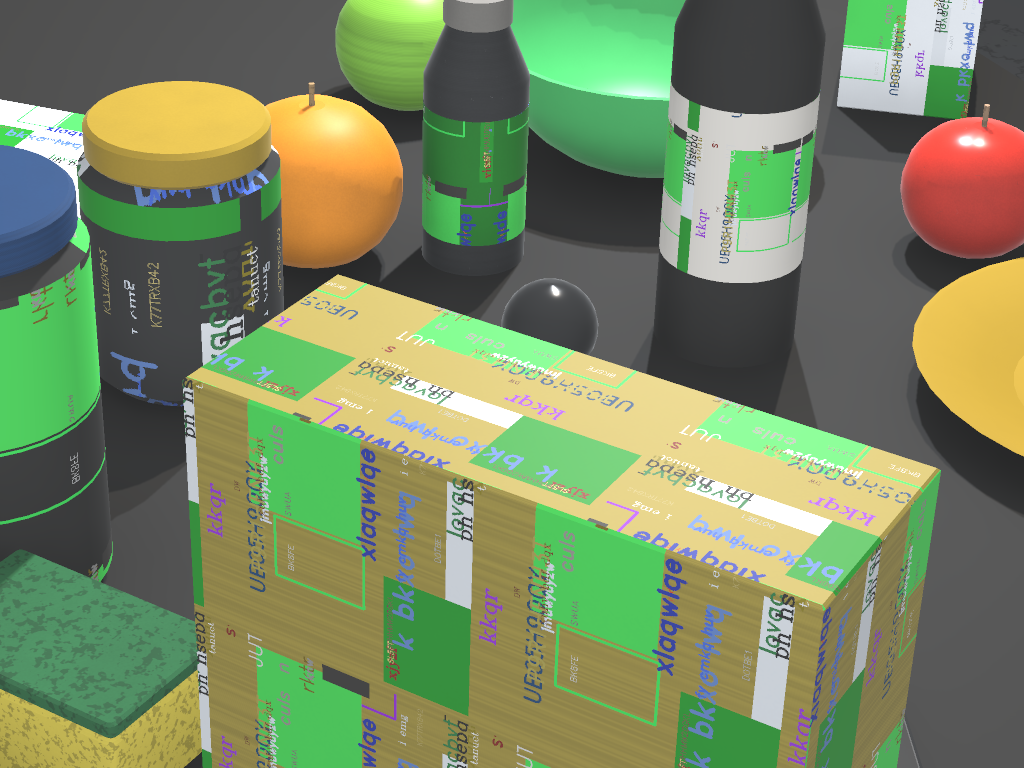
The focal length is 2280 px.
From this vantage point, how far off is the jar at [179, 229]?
Looks like 864 mm.
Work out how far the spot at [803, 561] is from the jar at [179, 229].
435 mm or so.
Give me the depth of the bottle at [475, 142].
About 979 mm from the camera.
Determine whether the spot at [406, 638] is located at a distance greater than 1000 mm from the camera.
nope
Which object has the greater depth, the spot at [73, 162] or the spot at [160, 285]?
The spot at [73, 162] is the more distant one.
